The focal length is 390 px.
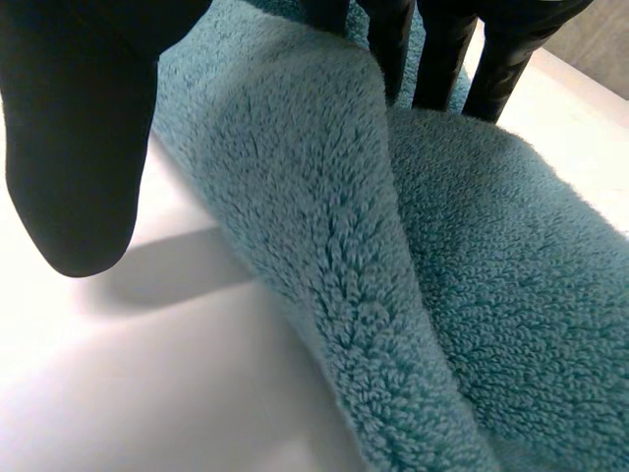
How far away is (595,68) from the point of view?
22.16 inches

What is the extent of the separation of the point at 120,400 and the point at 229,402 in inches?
1.07

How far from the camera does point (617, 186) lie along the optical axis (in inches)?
11.46

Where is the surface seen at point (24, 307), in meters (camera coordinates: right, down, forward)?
(-0.080, 0.021, 0.107)

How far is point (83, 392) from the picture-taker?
0.317 feet

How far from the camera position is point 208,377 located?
4.16 inches

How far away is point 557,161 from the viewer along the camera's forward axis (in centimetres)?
28.4

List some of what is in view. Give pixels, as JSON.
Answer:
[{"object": "towel", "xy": [441, 284]}]

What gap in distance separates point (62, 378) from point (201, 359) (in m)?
0.035

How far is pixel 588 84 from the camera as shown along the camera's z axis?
528 mm

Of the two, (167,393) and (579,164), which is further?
(579,164)

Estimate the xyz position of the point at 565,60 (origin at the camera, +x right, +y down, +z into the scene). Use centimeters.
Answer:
(39.0, -26.4, 58.8)

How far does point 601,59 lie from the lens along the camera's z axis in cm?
55.4

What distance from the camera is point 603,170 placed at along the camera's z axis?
0.303 metres

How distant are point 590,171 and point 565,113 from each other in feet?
0.387
